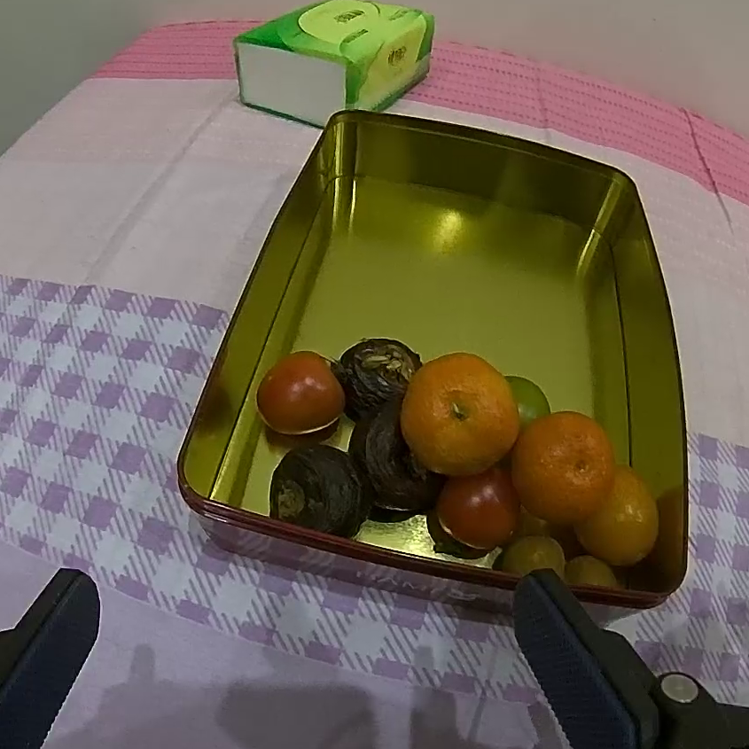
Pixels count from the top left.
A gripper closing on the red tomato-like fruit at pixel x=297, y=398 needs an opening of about 1.3 inches.
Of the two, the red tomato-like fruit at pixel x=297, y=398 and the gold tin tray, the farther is the gold tin tray.
